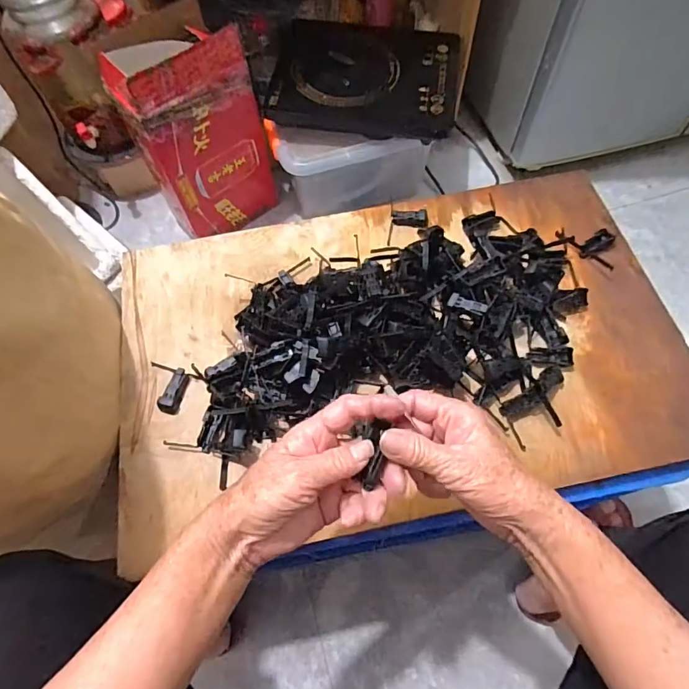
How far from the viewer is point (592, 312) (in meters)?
0.544

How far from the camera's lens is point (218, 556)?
0.297 metres

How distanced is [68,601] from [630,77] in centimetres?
116.0

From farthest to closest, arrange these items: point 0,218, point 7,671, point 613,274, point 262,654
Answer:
point 262,654
point 613,274
point 0,218
point 7,671

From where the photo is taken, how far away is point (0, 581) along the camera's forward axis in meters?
0.312

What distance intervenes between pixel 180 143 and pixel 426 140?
17.19 inches

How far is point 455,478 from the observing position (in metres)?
0.303

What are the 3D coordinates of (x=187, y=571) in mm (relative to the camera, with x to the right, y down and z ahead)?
(-97, 141, 286)

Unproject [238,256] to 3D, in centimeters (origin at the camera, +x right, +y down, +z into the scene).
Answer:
(-13.8, -11.5, 60.0)

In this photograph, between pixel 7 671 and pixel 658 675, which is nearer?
pixel 658 675

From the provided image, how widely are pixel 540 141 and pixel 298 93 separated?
1.672 ft

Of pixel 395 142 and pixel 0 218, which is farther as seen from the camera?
pixel 395 142

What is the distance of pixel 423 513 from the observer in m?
0.459

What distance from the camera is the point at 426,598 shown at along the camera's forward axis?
2.305 ft

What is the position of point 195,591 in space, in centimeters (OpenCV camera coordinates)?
(-9.3, 15.3, 28.6)

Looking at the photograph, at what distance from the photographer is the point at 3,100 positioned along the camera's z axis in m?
0.712

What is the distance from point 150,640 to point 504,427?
0.363 metres

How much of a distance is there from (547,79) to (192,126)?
0.637 m

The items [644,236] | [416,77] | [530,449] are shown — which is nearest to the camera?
[530,449]

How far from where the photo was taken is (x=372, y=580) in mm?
712

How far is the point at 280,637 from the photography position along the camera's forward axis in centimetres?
68.1

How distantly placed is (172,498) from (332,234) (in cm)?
36.6

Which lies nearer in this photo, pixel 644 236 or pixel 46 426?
pixel 46 426
